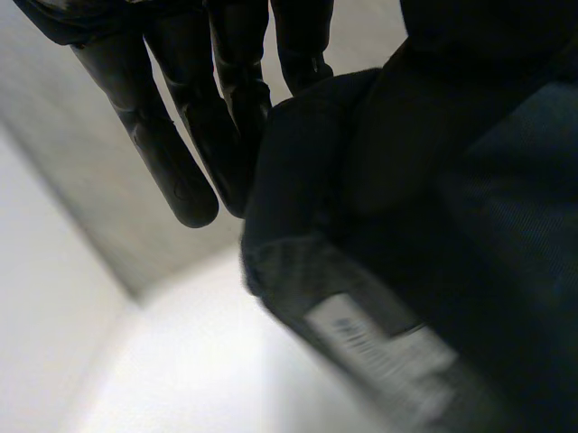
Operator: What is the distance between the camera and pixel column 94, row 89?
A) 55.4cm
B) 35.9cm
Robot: A
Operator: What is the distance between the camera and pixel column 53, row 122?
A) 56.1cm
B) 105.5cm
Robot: A
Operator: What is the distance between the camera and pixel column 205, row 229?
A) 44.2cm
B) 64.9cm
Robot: B
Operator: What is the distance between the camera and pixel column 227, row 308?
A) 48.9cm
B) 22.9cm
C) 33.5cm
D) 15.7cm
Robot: A
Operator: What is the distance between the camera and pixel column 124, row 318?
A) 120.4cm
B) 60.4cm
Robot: B
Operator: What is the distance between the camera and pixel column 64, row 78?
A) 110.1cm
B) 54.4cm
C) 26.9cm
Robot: B
